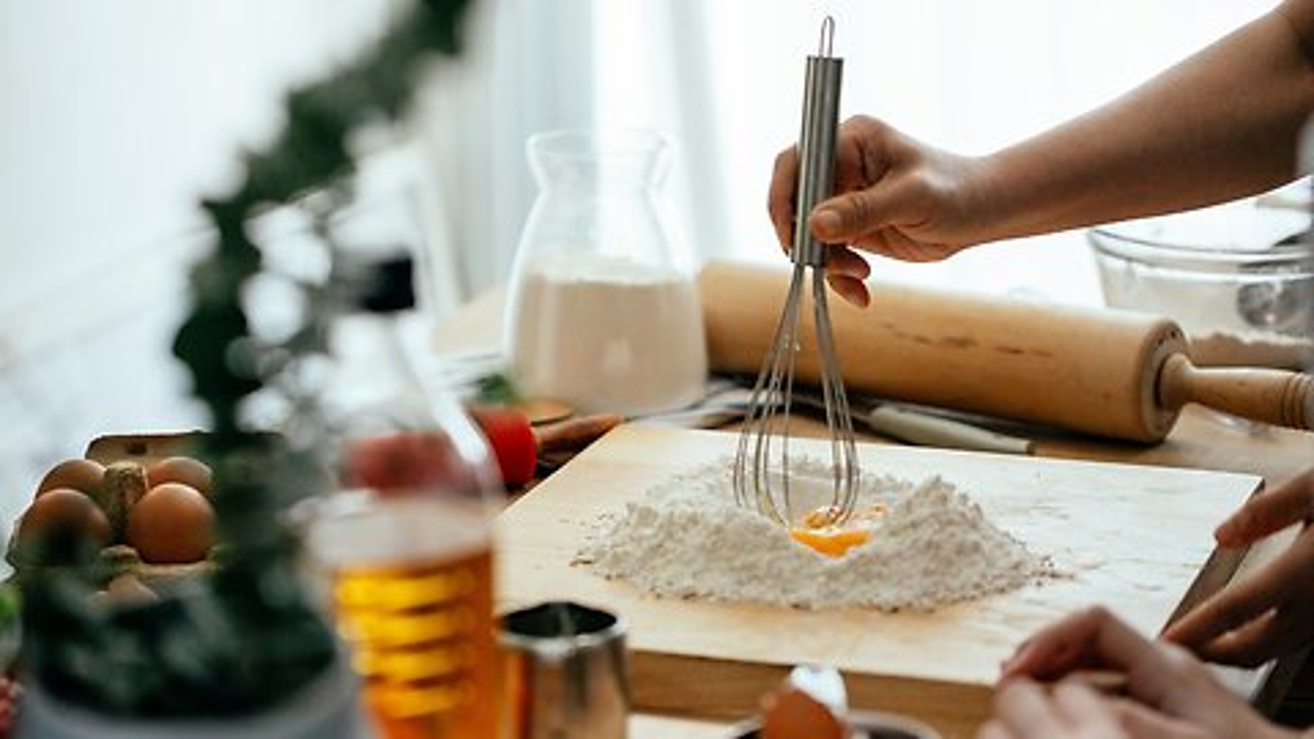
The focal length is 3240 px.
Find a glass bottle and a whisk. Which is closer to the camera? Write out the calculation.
Glass bottle: pixel (603, 280), depth ≈ 202.3 cm
Whisk: pixel (778, 362), depth ≈ 176.4 cm
Depths: 176.4 < 202.3
Closer to the camera: whisk
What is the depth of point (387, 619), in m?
1.311
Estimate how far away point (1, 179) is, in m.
2.642
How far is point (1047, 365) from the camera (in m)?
2.003
